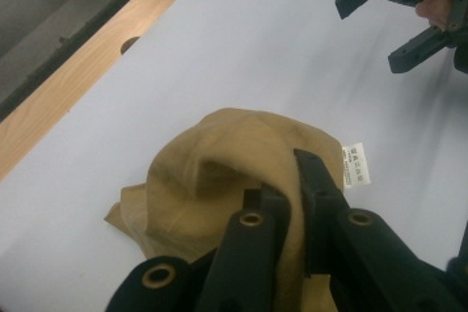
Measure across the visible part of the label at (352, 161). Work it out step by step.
Real size ≈ 4.8 cm
Endpoints: (349, 146), (357, 184)
Size in the image = √((357 − 349)² + (184 − 146)²) = 39 px
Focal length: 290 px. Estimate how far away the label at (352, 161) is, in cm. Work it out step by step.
Distance from the camera = focal length × real size ÷ size in the image = 290 × 4.8 ÷ 39 = 35.7 cm
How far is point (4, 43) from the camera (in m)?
1.276
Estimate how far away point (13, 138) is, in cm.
39.0
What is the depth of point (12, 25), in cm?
132.3
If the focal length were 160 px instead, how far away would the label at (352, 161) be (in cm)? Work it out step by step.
Distance from the camera = focal length × real size ÷ size in the image = 160 × 4.8 ÷ 39 = 19.7 cm
